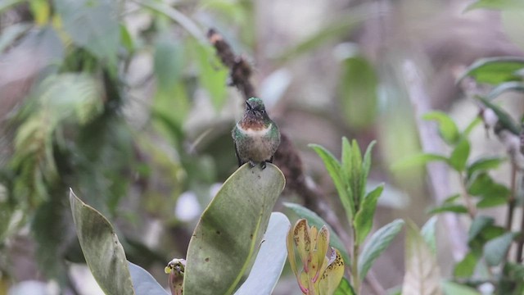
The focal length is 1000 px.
(1) please estimate depth for the plant stem at [511, 198]
Give it in millimeters. Digits only.
Solution: 849
(2) Report the depth value at the large green leaf at [318, 225]. Give it in millimeters. Digits only.
Solution: 691
(3) Who's farther from the camera here, the hummingbird at [255, 135] or the surface at [51, 120]?
Solution: surface at [51, 120]
